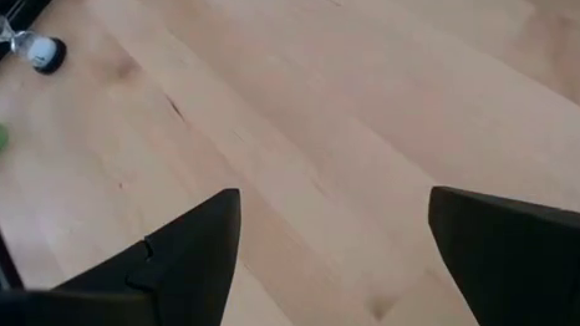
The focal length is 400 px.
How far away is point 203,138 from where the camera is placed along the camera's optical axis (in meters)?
0.362

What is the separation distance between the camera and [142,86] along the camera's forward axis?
1.343 feet

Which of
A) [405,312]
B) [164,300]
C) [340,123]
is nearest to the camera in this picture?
[164,300]

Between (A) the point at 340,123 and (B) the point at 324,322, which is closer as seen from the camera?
(B) the point at 324,322

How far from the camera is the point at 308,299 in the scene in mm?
290

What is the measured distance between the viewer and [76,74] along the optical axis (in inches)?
18.03

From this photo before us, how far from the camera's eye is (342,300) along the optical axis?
280 mm

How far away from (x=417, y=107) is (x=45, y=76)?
17.01 inches

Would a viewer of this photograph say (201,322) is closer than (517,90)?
Yes

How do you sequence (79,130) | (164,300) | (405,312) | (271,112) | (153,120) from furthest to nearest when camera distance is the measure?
(79,130) > (153,120) > (271,112) > (405,312) > (164,300)

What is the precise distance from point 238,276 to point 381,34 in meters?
0.220

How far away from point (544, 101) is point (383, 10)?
0.138 m

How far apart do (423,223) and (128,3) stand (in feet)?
1.296

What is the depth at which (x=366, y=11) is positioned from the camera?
326mm

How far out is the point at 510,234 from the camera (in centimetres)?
7.3

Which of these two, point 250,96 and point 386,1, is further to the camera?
point 250,96

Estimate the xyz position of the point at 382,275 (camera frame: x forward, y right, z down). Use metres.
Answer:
(0.274, 0.062, 0.075)

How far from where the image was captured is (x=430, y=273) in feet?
0.859

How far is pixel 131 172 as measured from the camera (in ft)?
1.271

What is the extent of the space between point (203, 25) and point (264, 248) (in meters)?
0.228

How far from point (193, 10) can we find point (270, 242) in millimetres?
250

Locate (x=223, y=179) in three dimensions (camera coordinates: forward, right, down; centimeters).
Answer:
(34.3, -5.6, 1.4)

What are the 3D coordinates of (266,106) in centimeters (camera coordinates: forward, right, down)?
(34.3, -1.9, -4.8)
